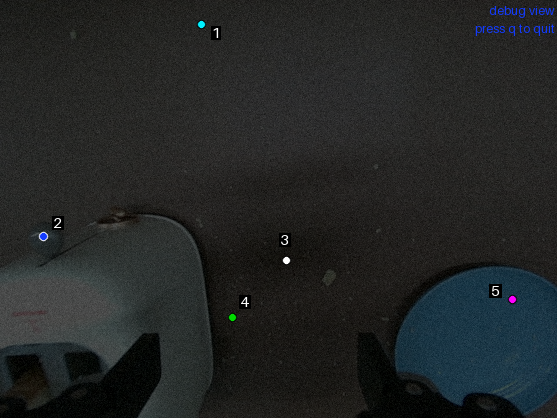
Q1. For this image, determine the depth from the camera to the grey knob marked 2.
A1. The depth is 9.0 inches.

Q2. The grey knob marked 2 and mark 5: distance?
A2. Around 17.8 inches, point to point.

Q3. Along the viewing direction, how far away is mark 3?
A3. I'd say 14.9 inches.

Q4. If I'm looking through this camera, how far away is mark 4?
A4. Maybe 15.6 inches.

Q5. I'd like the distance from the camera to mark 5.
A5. Estimated at 14.7 inches.

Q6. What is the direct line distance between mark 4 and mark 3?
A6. Around 3.8 inches, point to point.

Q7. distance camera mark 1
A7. The depth is 12.9 inches.

